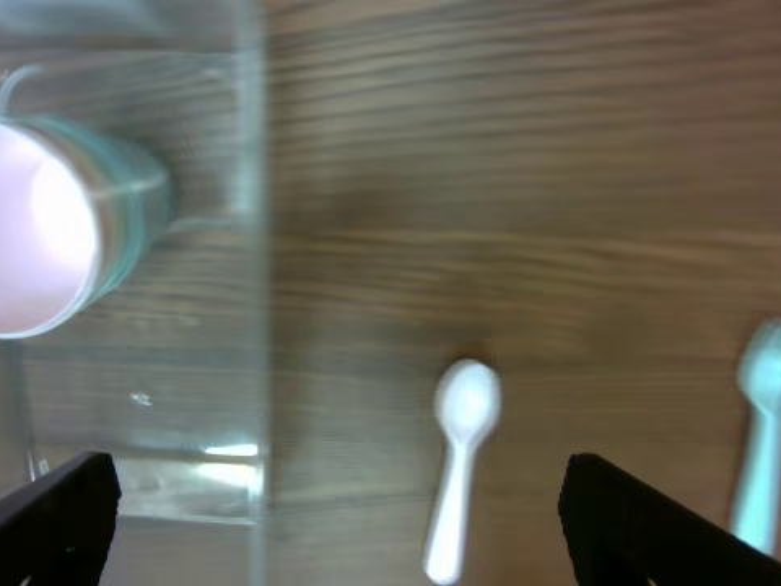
To be in line with the white spoon @ (467, 391), the fingertips should slide 3.1 in right.
To center the pale pink cup on the tool axis, the gripper moves 4.3 in left and 0.9 in up.
To be level with the white spoon @ (467, 391), the gripper must still advance 7.4 in.
Counting only the direction the gripper points, the pale pink cup is ahead of the jaw tips by 4.1 in.
